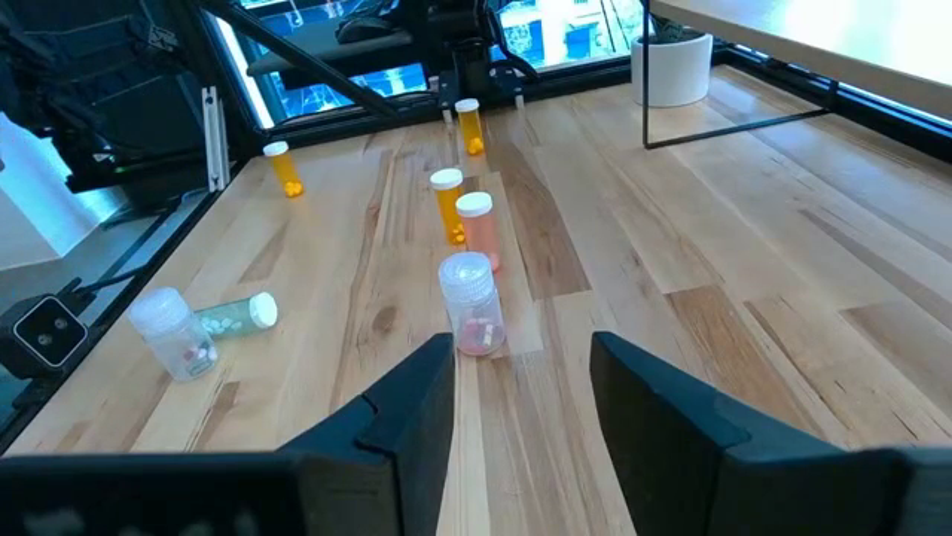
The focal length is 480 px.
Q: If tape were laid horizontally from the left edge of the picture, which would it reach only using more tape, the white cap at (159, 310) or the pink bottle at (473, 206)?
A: The pink bottle
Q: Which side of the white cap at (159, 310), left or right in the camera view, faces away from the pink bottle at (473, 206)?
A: Left
